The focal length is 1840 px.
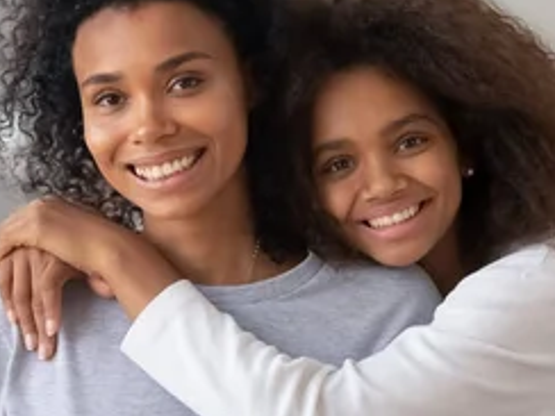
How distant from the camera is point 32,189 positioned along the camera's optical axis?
72.7 inches

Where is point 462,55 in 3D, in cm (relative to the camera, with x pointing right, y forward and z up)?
(17, 171, 14)

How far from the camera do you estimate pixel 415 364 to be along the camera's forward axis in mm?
1582

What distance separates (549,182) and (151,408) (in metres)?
0.43

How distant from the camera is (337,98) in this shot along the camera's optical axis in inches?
68.1

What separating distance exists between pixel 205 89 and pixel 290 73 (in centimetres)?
10

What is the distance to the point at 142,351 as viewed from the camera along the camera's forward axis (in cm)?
162

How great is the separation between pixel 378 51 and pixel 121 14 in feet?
0.80

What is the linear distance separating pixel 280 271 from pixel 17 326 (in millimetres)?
256

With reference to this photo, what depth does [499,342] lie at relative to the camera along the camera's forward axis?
1596 millimetres

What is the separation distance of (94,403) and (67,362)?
0.05 metres

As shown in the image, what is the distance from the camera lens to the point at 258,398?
1.55 meters

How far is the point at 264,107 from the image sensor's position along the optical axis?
1748 mm

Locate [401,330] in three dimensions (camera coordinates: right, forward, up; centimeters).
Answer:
(11, 170, -11)

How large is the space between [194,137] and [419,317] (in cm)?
27

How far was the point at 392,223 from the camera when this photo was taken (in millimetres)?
1713

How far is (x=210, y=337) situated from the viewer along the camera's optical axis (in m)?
1.60

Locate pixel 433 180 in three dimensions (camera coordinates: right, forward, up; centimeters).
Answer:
(14, 171, 3)
